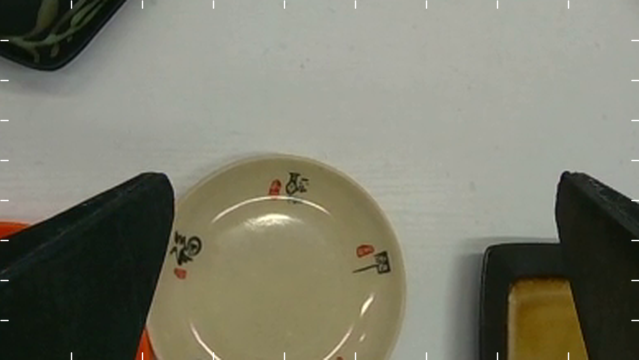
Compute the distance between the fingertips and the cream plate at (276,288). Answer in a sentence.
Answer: Measured from the fingertips, the cream plate at (276,288) is 9.6in away.
